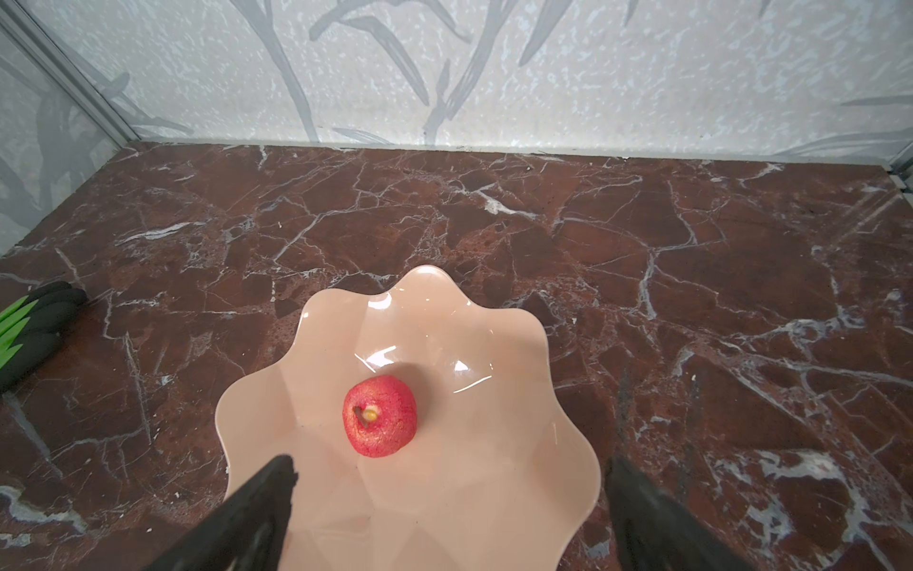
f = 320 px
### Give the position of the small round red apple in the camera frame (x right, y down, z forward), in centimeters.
(-4.7, 8.0, 23.3)

